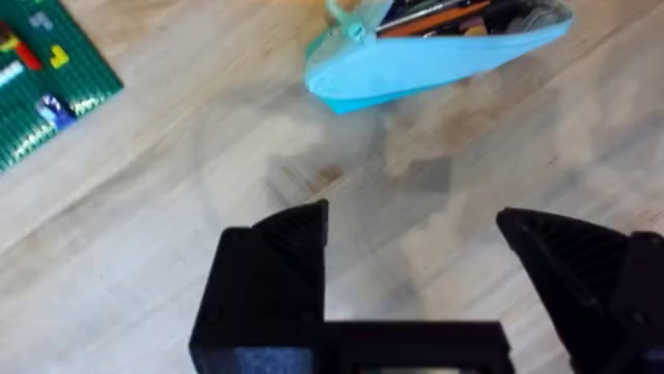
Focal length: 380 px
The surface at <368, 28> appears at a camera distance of 0.292 meters.
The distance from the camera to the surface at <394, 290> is 0.415 meters.
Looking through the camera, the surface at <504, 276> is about 0.422 meters away.
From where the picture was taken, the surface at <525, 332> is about 0.431 meters away.
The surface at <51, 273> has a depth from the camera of 0.388 meters.
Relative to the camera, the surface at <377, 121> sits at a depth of 0.395 meters.
